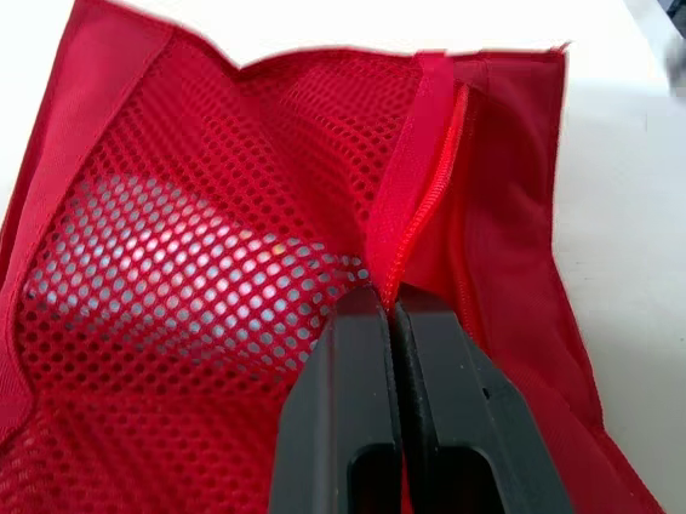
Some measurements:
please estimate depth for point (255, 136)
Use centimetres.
12.6

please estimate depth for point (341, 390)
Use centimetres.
6.3

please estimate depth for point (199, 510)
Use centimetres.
9.0

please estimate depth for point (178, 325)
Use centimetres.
10.7

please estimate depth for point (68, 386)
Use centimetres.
10.8

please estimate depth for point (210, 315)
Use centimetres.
10.6

